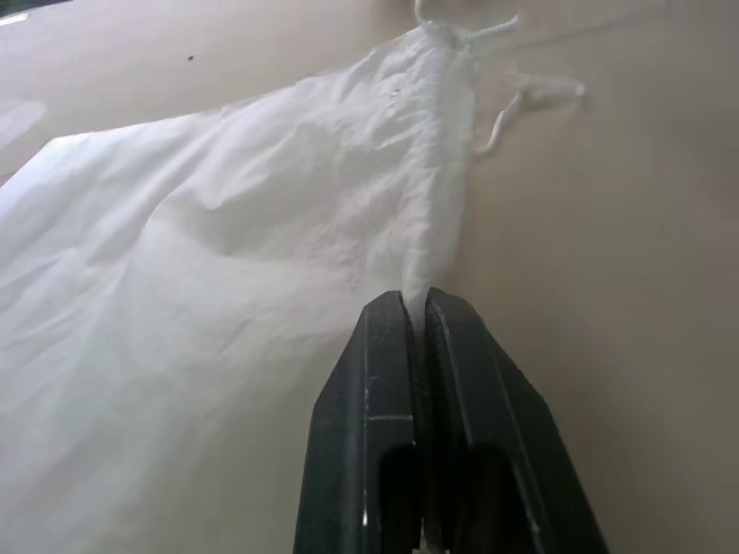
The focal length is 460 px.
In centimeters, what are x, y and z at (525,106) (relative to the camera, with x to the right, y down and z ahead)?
(7.2, -8.0, 21.2)

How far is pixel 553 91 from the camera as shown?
0.220 m

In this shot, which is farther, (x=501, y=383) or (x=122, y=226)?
(x=122, y=226)

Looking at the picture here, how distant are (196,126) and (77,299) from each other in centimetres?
10.4

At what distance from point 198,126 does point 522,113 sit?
0.158 m

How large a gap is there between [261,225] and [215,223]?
19 millimetres

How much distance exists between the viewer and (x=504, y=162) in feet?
0.580

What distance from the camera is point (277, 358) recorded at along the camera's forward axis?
10.6cm

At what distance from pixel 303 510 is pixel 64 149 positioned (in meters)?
0.259

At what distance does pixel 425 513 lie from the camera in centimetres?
6.6

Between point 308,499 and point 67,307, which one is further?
point 67,307

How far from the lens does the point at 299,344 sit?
107 millimetres

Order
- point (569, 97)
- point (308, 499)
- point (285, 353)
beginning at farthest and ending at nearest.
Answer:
point (569, 97) > point (285, 353) > point (308, 499)

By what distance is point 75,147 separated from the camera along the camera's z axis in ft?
0.779

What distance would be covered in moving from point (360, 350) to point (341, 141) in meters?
0.099

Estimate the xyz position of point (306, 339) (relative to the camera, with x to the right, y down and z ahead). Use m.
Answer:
(-0.015, 0.015, 0.107)

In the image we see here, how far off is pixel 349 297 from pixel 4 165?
272mm

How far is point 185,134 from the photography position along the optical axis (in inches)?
8.84

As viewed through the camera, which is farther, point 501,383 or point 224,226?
point 224,226

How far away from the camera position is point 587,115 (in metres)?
0.206

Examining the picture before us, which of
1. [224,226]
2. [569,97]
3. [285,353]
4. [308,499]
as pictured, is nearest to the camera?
[308,499]

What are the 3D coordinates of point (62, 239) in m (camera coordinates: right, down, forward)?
(-0.139, -0.017, 0.203)

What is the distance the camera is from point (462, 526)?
2.39 inches
